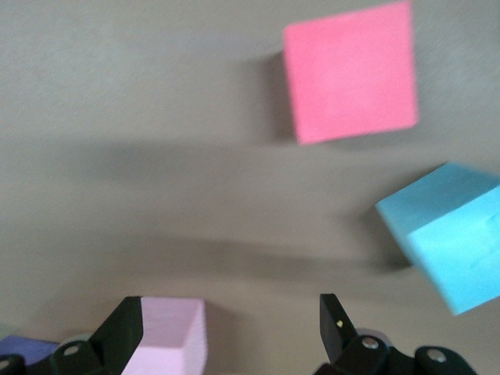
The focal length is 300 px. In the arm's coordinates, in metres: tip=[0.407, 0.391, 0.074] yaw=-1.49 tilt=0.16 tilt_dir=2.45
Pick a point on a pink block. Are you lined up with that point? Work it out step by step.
Pink block: at (349, 62)
Spot straight below the gripper: (247, 241)
Offset right in the picture ≈ 0.059 m
Offset up in the picture ≈ 0.122 m
Picture right, in the arm's axes = (cos(yaw), sin(yaw)) = (cos(-1.49), sin(-1.49)) = (0.081, -0.997)
Picture up, in the arm's axes = (-sin(yaw), cos(yaw)) = (0.997, 0.081)
Move = offset right × picture right + offset up × picture up = 0.059 × (0.081, -0.997) + 0.122 × (0.997, 0.081) = (0.126, -0.049) m
Goal = tip + move = (0.407, 0.391) + (0.126, -0.049) = (0.533, 0.342) m
Length of the move = √(0.126² + (-0.049)²) = 0.135 m
Lined up (within 0.02 m)? 0.135 ≥ 0.02, so no
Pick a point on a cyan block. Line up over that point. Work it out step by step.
Cyan block: at (443, 219)
Spot straight below the gripper: (247, 241)
Offset right in the picture ≈ 0.121 m
Offset up in the picture ≈ 0.036 m
Picture right, in the arm's axes = (cos(yaw), sin(yaw)) = (cos(-1.49), sin(-1.49)) = (0.081, -0.997)
Picture up, in the arm's axes = (-sin(yaw), cos(yaw)) = (0.997, 0.081)
Move = offset right × picture right + offset up × picture up = 0.121 × (0.081, -0.997) + 0.036 × (0.997, 0.081) = (0.046, -0.118) m
Goal = tip + move = (0.407, 0.391) + (0.046, -0.118) = (0.453, 0.273) m
Length of the move = √(0.046² + (-0.118)²) = 0.127 m
Already lined up (within 0.02 m)? 0.127 ≥ 0.02, so no
